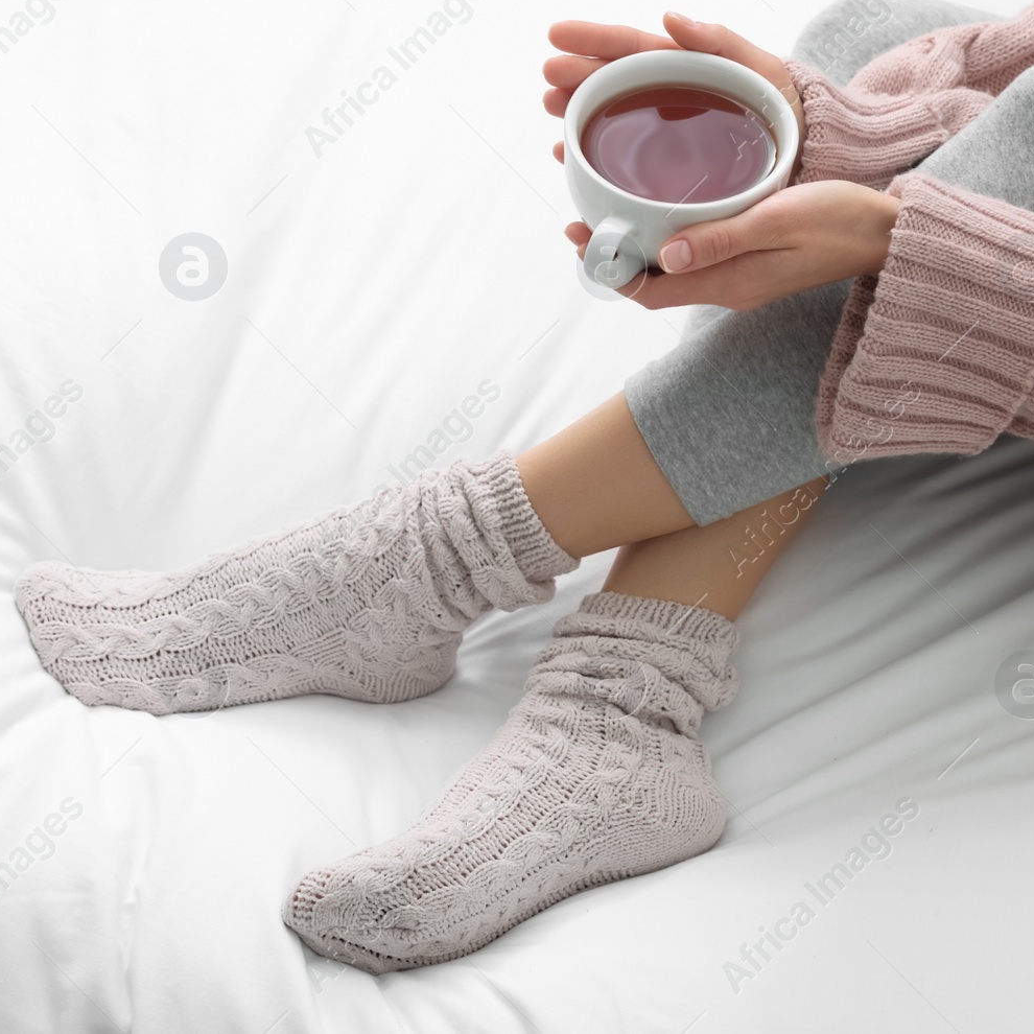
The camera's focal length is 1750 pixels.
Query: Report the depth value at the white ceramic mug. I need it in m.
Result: Approx. 0.723 meters.
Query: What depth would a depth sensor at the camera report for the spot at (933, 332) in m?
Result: Approx. 0.791 meters.
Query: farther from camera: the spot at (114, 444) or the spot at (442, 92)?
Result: The spot at (442, 92).
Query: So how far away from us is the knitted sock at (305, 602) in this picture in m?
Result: Approx. 0.887 meters.
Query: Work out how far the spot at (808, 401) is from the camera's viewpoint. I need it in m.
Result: Approx. 0.847 meters.
